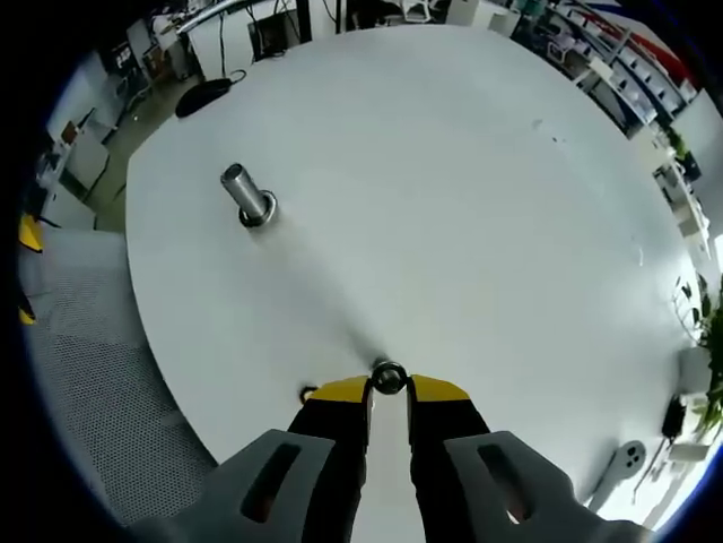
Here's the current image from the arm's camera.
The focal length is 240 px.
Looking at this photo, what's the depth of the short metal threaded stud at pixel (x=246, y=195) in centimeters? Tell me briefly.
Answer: Estimated at 14.4 centimetres.
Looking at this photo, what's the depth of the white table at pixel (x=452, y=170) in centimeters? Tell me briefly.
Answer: Estimated at 21.6 centimetres.
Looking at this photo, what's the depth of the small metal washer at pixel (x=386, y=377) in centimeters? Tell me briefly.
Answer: Estimated at 12.0 centimetres.
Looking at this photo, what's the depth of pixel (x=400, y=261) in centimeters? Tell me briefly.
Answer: Estimated at 18.5 centimetres.
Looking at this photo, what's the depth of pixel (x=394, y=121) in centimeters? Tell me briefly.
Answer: Estimated at 23.1 centimetres.
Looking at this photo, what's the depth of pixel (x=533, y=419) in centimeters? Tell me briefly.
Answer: Estimated at 15.4 centimetres.
